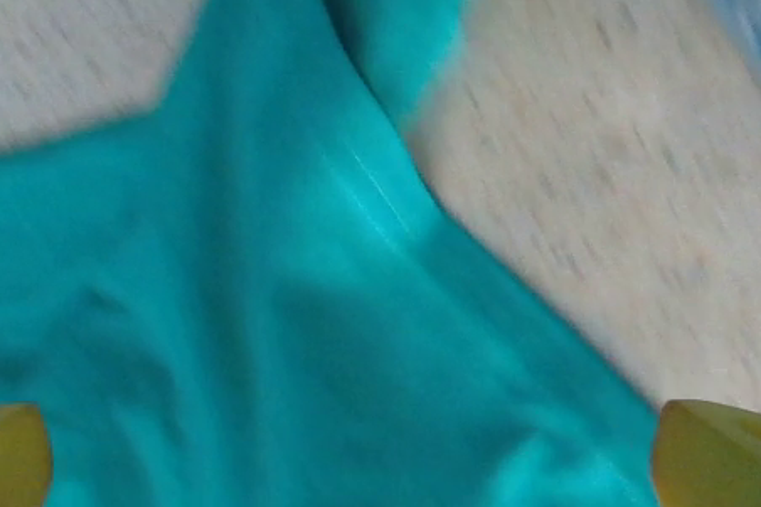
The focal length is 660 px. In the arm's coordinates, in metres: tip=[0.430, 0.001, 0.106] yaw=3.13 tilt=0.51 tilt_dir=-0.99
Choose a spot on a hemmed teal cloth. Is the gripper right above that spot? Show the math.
Hemmed teal cloth: pixel (297, 388)
Where the gripper would land: (448, 306)
Gap right in the picture ≈ -0.045 m
Gap up in the picture ≈ -0.027 m
Picture right, in the arm's axes = (cos(yaw), sin(yaw)) = (cos(3.13), sin(3.13)) = (-1.000, 0.012)
Picture up, in the arm's axes = (-sin(yaw), cos(yaw)) = (-0.012, -1.000)
Move = gap right × picture right + gap up × picture up = -0.045 × (-1.000, 0.012) + (-0.027) × (-0.012, -1.000) = (0.045, 0.026) m
Target = tip + move = (0.430, 0.001) + (0.045, 0.026) = (0.475, 0.027) m
Length of the move = √(0.045² + 0.026²) = 0.052 m
Lined up (within 0.02 m)? 0.052 ≥ 0.02, so no
